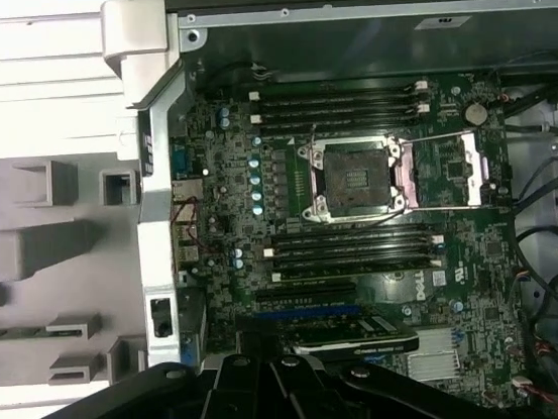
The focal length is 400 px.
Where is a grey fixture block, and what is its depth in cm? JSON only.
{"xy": [11, 254], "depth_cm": 22.7}
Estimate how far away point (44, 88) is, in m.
0.377
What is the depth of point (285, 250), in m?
0.353
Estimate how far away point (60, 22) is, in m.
0.380
